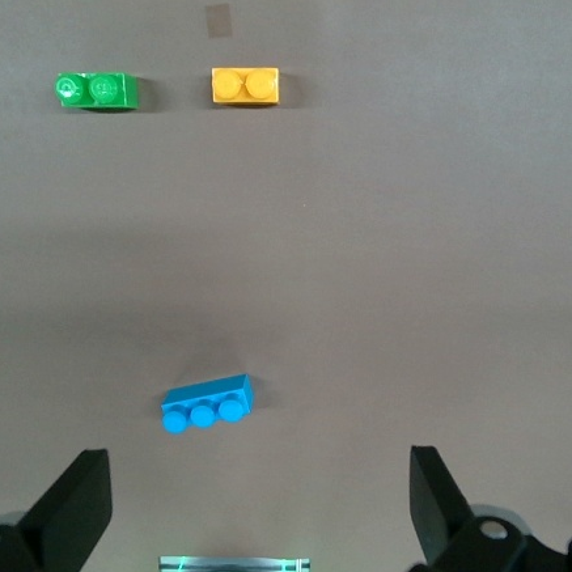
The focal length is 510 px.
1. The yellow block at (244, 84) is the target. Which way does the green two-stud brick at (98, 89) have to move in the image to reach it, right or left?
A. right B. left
A. right
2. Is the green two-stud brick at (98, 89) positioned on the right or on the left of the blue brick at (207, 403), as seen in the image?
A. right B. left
B. left
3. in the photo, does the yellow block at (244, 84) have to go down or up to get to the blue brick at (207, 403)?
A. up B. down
B. down
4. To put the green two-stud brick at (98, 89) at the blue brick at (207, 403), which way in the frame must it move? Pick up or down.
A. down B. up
A. down
